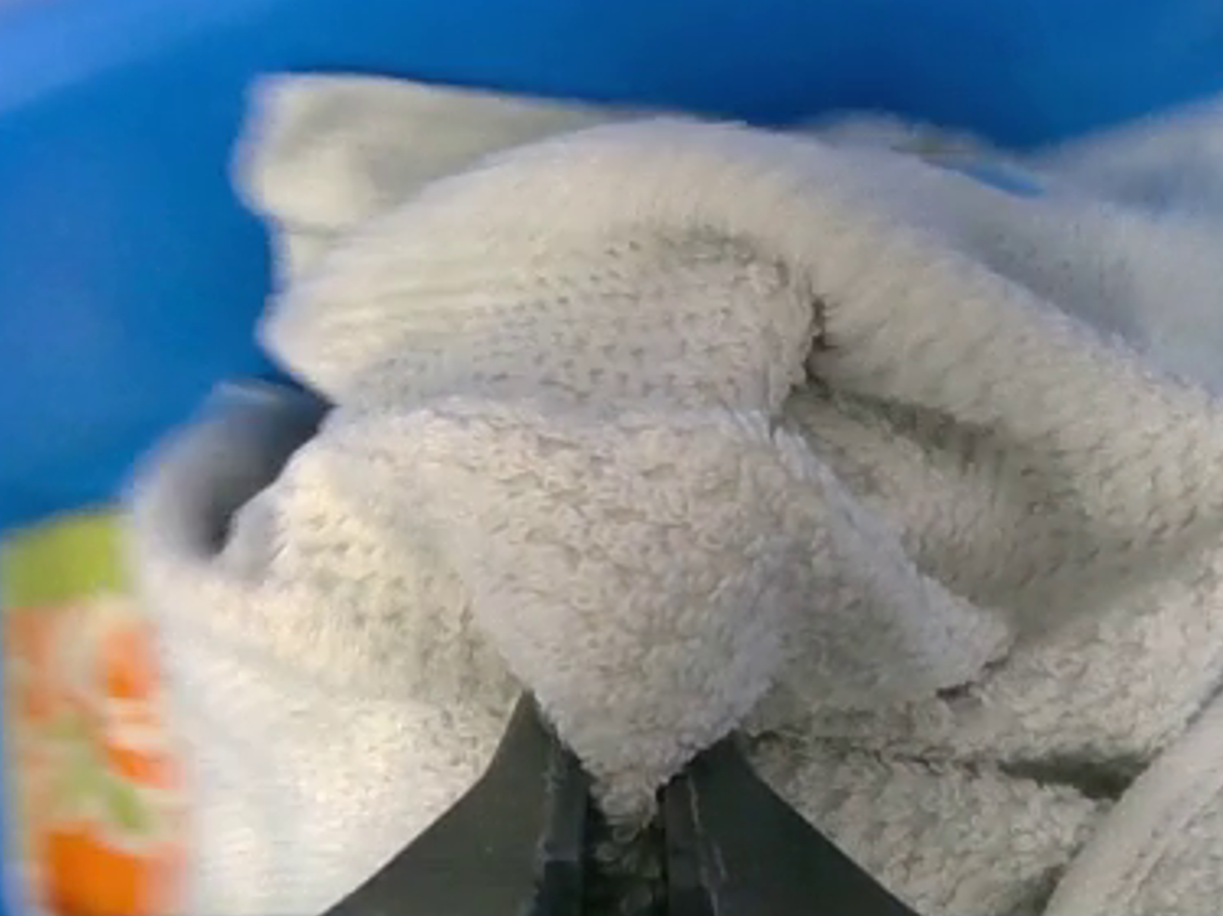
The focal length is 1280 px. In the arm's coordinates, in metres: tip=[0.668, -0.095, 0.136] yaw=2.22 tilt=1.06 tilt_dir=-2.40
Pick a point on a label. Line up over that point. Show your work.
Label: pixel (83, 754)
Going straight down, the gripper lands at: (627, 708)
Error right in the picture ≈ -0.144 m
Error up in the picture ≈ -0.003 m
Picture right, in the arm's axes = (cos(yaw), sin(yaw)) = (cos(2.22), sin(2.22)) = (-0.605, 0.797)
Picture up, in the arm's axes = (-sin(yaw), cos(yaw)) = (-0.797, -0.605)
Move = error right * picture right + error up * picture up = -0.144 * (-0.605, 0.797) + (-0.003) * (-0.797, -0.605) = (0.090, -0.113) m
New position = tip + move = (0.668, -0.095) + (0.090, -0.113) = (0.758, -0.208) m
Length of the move = sqrt(0.090^2 + (-0.113)^2) = 0.144 m
Lined up already (within 0.02 m)? 0.144 >= 0.02, so no
